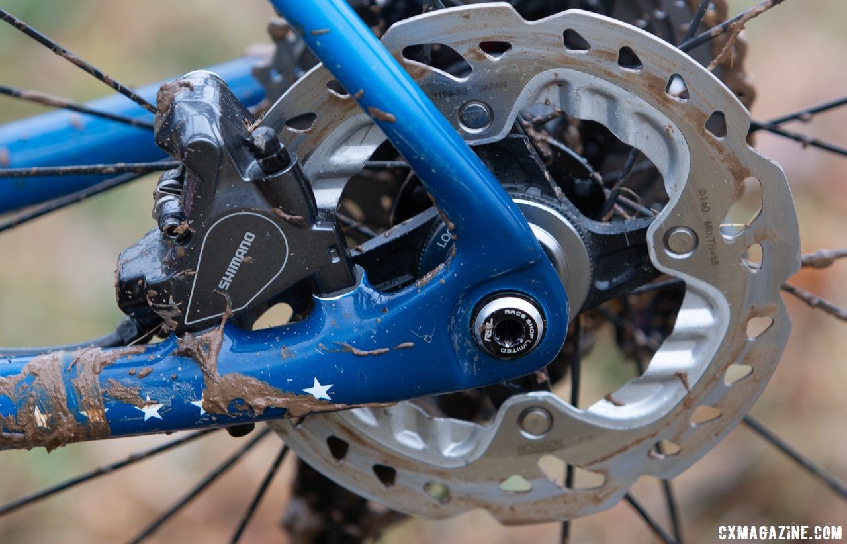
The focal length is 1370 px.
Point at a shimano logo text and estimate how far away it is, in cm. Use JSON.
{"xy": [236, 261], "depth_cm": 33.7}
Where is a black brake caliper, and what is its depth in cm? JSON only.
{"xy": [225, 217], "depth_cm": 33.2}
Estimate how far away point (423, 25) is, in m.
0.34
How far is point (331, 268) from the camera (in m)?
0.34
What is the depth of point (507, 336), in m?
0.35
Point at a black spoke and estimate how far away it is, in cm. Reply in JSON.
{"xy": [575, 405], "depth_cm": 43.0}
